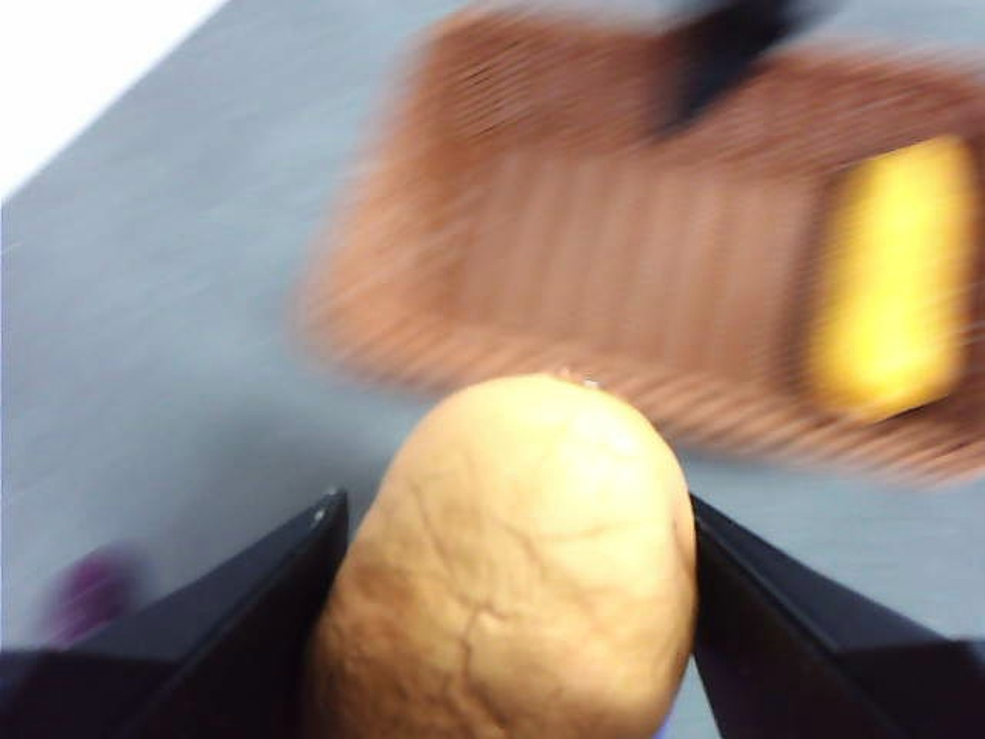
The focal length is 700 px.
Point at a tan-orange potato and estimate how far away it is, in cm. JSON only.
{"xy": [516, 562], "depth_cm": 8.7}
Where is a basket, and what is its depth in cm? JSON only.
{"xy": [616, 248], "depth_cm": 38.9}
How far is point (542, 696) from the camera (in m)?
0.08
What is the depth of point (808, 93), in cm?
34.9
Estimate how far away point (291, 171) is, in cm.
56.8
